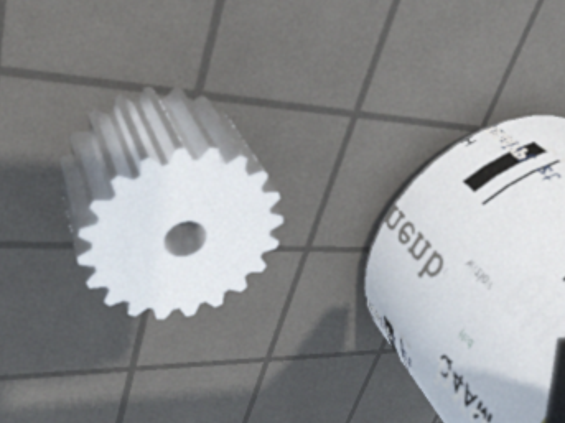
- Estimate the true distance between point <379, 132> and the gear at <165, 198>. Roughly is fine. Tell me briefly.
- ~6 cm
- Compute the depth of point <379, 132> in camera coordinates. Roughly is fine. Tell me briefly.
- Somewhere near 15 cm.
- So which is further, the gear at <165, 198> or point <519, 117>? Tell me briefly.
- Point <519, 117> is further away.
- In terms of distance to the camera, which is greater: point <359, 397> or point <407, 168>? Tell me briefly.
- The farther one is point <359, 397>.
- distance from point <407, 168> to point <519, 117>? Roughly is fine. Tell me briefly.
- 3 cm
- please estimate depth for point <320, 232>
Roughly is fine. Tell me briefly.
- Around 16 cm.
